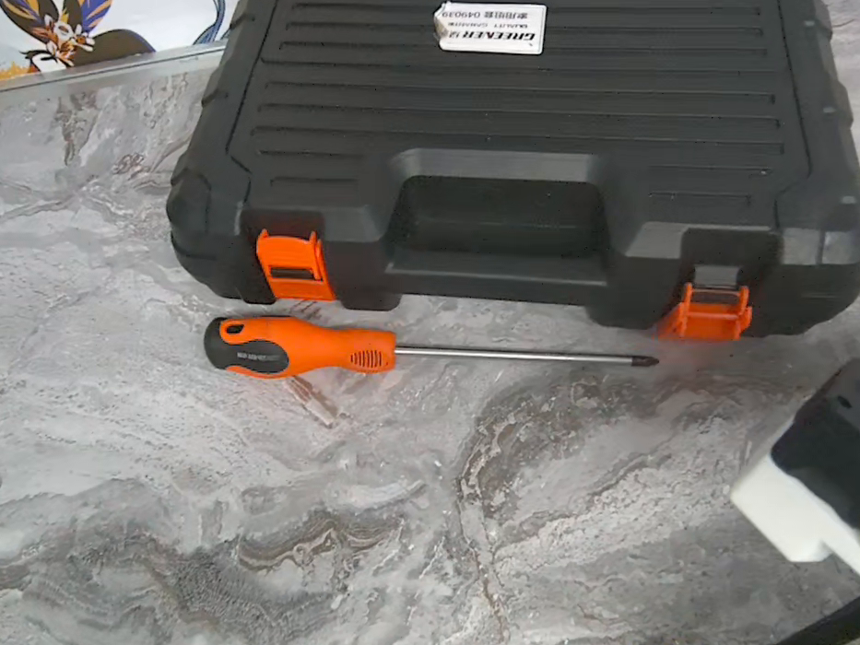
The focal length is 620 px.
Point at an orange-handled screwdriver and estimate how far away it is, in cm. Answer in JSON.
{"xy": [254, 346], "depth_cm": 34.9}
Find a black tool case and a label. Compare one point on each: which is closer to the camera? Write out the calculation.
Black tool case: pixel (611, 170), depth ~ 31.9 cm
Label: pixel (476, 28), depth ~ 37.4 cm
Comparison: 31.9 < 37.4
Answer: black tool case
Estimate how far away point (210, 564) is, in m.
0.329
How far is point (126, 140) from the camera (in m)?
0.472
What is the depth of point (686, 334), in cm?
33.5
